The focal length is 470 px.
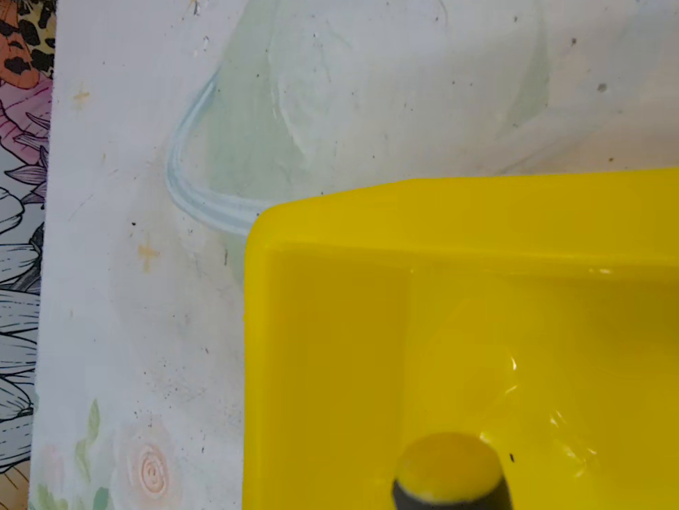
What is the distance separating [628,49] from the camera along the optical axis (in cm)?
14.4

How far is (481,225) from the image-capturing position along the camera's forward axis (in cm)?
10.0

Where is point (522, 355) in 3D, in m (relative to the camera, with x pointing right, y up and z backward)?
(0.066, -0.034, -0.156)

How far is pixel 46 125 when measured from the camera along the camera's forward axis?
0.50m

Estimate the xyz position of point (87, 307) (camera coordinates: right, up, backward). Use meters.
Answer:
(-0.175, -0.039, -0.392)

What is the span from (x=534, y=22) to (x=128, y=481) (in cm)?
35.6

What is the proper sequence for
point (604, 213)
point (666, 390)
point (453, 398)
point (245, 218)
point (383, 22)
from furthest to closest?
point (245, 218) → point (383, 22) → point (453, 398) → point (666, 390) → point (604, 213)

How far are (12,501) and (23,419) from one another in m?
0.08

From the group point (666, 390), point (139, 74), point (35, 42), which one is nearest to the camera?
point (666, 390)

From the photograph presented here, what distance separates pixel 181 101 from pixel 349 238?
230 millimetres

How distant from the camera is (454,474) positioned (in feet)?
0.24

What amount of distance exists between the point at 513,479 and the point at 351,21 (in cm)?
19.8

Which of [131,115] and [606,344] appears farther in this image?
[131,115]

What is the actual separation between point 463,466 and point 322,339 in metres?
0.08

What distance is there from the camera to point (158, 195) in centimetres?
33.5

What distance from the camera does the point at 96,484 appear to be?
0.38 m

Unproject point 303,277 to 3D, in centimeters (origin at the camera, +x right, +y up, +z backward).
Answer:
(-0.9, -0.7, -14.8)

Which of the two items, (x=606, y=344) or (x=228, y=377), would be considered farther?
(x=228, y=377)

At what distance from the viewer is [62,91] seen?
427 millimetres

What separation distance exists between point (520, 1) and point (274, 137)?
0.14 m

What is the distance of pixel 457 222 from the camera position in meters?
0.10

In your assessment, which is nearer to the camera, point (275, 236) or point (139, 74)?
point (275, 236)

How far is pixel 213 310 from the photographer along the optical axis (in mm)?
292
